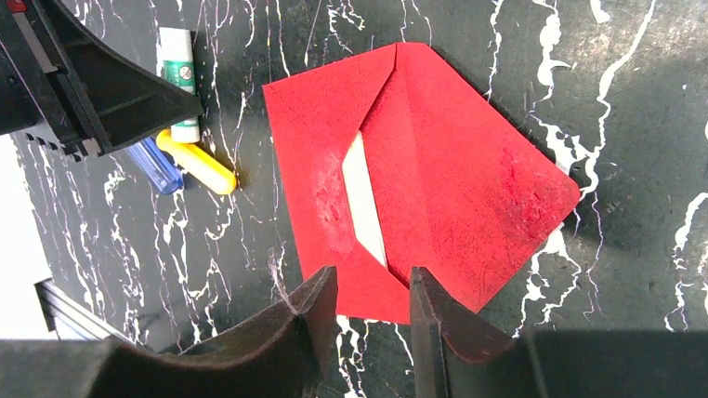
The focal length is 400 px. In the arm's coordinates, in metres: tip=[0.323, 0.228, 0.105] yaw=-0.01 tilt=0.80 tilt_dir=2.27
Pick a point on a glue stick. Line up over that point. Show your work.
Glue stick: pixel (176, 37)
Where the gripper would land: (464, 220)
Offset right in the picture ≈ -0.216 m
Offset up in the picture ≈ 0.107 m
Picture right, in the arm's axes = (cos(yaw), sin(yaw)) = (cos(-0.01), sin(-0.01)) = (1.000, -0.010)
Picture up, in the arm's axes = (-sin(yaw), cos(yaw)) = (0.010, 1.000)
Move = offset right · picture right + offset up · picture up = -0.216 · (1.000, -0.010) + 0.107 · (0.010, 1.000) = (-0.215, 0.109) m
Target = tip + move = (0.323, 0.228) + (-0.215, 0.109) = (0.108, 0.337) m
Length of the move = √((-0.215)² + 0.109²) = 0.241 m
Lined up before the move (within 0.02 m)? 0.241 ≥ 0.02, so no
